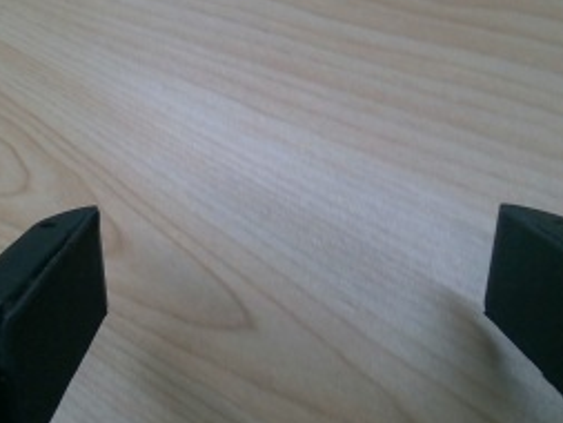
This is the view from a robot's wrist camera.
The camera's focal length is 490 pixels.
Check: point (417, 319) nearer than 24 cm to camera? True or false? true
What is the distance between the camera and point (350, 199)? 12.5 cm
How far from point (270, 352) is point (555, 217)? 6.2 cm
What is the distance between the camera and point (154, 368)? 10.8 cm
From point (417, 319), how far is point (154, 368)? 5.9 cm
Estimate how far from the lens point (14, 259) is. 7.1 cm
